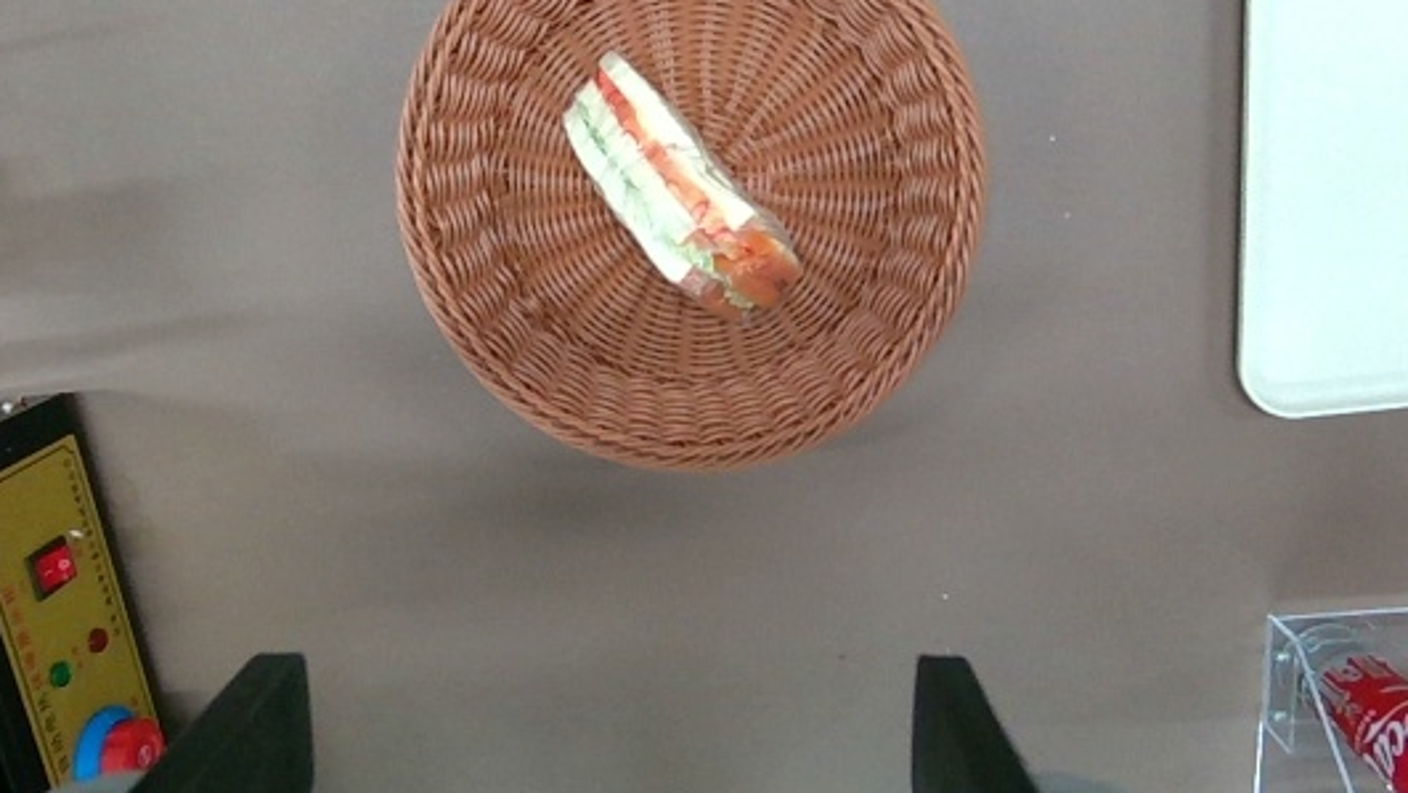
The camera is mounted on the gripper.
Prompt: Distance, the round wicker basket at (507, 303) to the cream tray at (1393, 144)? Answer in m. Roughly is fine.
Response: 0.49 metres

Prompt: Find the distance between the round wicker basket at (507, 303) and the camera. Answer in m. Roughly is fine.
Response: 0.56 metres

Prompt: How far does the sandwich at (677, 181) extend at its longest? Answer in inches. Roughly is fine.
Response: 6 inches

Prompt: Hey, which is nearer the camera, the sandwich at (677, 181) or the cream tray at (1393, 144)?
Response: the sandwich

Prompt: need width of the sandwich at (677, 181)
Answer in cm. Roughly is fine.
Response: 5 centimetres

